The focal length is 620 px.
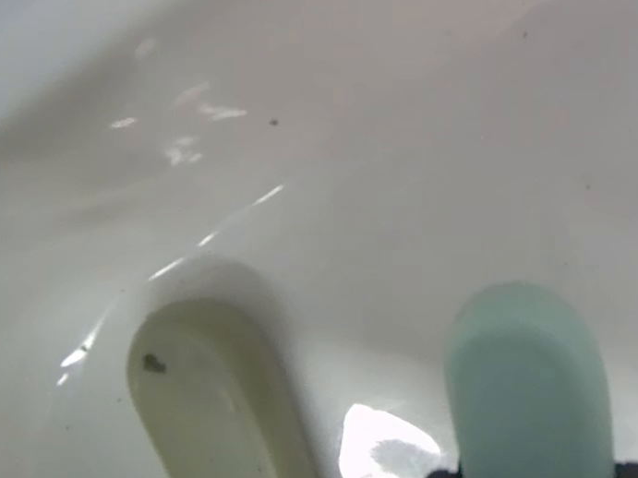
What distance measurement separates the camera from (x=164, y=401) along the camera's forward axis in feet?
0.39

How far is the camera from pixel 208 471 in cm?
11.9

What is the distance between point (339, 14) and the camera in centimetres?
10.2

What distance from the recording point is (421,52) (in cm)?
9.9

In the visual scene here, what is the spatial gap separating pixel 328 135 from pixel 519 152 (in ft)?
0.10

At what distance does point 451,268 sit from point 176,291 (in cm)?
4.7

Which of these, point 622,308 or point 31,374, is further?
point 31,374

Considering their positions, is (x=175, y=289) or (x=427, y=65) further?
(x=175, y=289)

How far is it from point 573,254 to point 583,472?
3.5cm

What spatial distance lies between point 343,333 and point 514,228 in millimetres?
35

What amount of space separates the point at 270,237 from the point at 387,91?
3.1 centimetres

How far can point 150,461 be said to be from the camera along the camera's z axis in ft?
0.43

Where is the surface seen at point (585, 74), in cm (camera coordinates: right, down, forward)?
(4.3, -2.5, 9.4)

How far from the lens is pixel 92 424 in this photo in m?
0.13

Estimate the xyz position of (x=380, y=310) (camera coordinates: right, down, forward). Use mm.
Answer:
(12, 12, 113)

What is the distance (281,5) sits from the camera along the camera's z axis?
0.343ft

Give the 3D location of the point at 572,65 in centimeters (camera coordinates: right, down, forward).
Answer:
(4.1, -2.6, 9.4)

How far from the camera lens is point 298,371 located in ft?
0.39

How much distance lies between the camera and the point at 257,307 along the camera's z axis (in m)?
0.12
